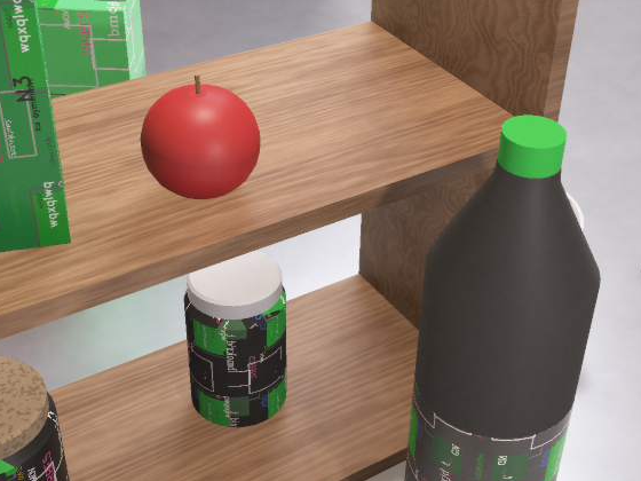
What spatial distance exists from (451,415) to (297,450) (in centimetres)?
20.3

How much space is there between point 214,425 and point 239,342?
0.281 ft

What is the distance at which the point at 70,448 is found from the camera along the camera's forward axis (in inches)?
28.27

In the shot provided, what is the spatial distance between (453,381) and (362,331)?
0.29 m

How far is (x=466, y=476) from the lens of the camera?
1.835ft

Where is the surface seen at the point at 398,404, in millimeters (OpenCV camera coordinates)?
(56, 118, 754)

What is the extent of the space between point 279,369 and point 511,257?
270 mm

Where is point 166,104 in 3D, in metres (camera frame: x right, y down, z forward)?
(-0.077, -0.068, 0.533)

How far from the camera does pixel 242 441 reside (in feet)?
2.38

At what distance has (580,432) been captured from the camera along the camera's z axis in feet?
2.47

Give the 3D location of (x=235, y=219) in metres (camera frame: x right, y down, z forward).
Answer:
(-0.044, -0.011, 0.546)

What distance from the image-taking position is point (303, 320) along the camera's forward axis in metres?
0.83

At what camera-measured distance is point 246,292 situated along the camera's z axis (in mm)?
674

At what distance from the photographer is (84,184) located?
569mm

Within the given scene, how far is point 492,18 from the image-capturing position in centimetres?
62.9

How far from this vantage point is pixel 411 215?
2.550 feet
